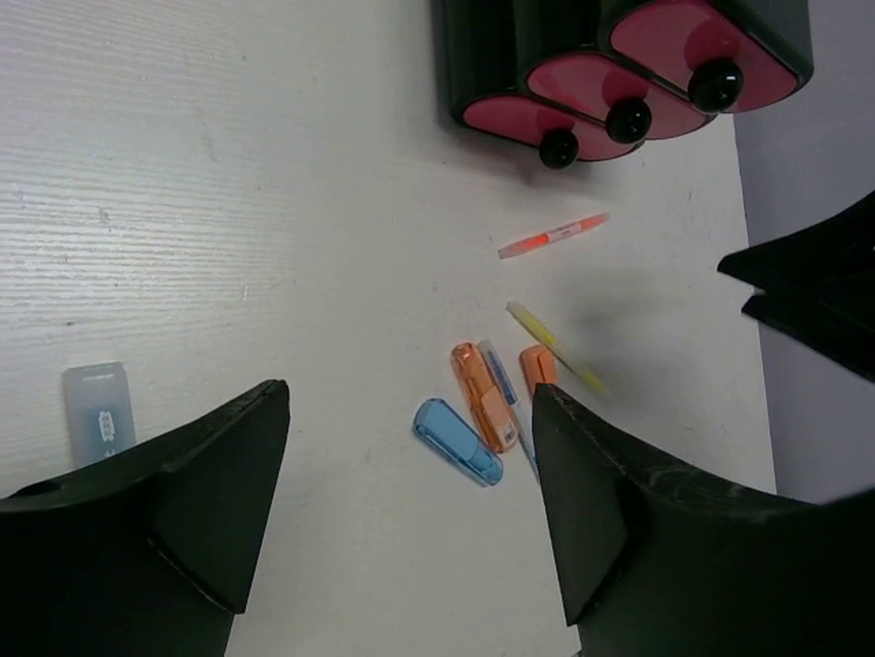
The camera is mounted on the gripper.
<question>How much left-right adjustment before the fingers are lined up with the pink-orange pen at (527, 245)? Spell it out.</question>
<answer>eight centimetres right</answer>
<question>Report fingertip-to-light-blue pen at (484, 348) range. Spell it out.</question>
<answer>twenty-five centimetres</answer>
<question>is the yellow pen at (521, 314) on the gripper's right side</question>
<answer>yep</answer>
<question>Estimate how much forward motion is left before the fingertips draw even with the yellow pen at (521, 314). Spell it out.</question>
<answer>twenty centimetres</answer>
